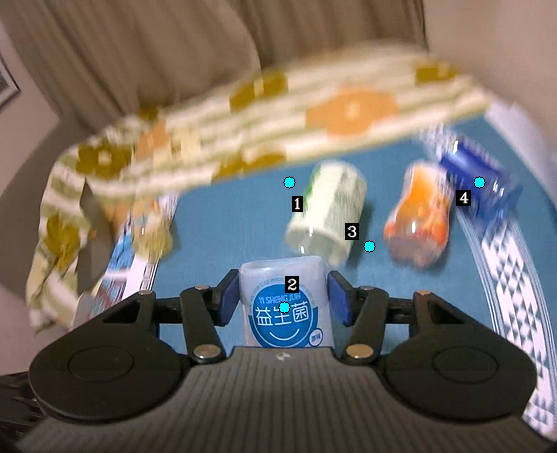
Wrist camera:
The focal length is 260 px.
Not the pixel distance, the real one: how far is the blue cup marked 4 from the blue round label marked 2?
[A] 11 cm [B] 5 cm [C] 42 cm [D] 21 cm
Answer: [D]
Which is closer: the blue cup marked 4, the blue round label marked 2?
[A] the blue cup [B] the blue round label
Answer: [B]
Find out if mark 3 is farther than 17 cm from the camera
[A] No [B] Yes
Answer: [B]
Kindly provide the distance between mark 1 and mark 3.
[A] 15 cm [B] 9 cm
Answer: [A]
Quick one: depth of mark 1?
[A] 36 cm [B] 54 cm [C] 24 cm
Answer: [A]
